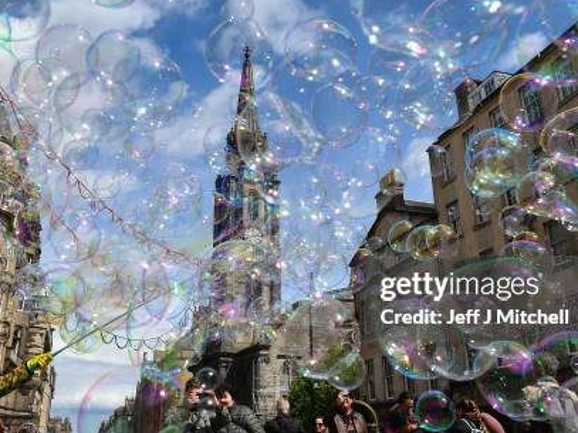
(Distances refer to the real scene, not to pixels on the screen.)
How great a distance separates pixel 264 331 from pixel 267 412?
43616mm

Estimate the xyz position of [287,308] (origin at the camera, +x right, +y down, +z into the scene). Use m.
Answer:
(-0.05, 3.06, 17.75)

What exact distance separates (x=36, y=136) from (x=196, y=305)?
6887mm

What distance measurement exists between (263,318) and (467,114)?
58.3 feet

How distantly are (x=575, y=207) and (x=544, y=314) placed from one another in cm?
549

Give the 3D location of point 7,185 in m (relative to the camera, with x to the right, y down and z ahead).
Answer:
(-8.71, -0.98, 16.39)

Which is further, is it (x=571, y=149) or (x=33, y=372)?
(x=571, y=149)

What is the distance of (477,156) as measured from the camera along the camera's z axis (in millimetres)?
11964

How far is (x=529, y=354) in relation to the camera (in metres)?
10.2

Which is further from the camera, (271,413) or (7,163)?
(271,413)

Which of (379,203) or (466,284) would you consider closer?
(466,284)

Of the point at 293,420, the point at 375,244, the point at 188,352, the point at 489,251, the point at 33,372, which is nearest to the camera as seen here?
the point at 33,372

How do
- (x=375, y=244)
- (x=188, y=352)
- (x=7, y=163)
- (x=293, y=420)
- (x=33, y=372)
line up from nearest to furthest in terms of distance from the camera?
(x=33, y=372) < (x=293, y=420) < (x=7, y=163) < (x=188, y=352) < (x=375, y=244)

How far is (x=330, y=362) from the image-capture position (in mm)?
10884

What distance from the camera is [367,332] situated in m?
32.3

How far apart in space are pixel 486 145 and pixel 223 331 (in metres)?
12.1

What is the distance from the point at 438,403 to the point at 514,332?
422 inches

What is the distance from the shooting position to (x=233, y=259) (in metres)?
14.1

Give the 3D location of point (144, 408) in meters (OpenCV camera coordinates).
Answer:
(-2.58, 3.40, 9.54)

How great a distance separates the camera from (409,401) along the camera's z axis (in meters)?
8.47

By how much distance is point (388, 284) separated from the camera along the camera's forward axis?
27.0m

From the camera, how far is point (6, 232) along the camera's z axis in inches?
606

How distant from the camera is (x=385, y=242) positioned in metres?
33.0
